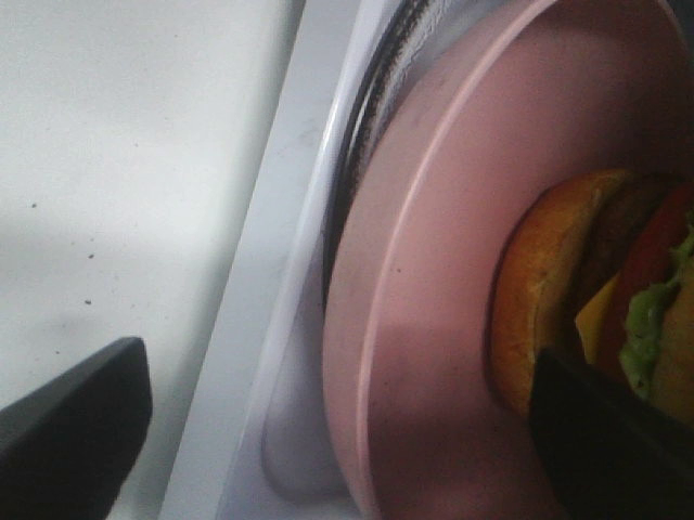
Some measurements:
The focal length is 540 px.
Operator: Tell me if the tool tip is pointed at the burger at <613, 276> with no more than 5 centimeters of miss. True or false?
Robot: False
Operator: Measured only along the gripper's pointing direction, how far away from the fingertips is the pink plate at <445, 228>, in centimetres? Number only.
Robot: 7.2
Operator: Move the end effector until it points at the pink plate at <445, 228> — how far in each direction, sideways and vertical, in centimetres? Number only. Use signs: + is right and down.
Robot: (+3.4, -1.0)
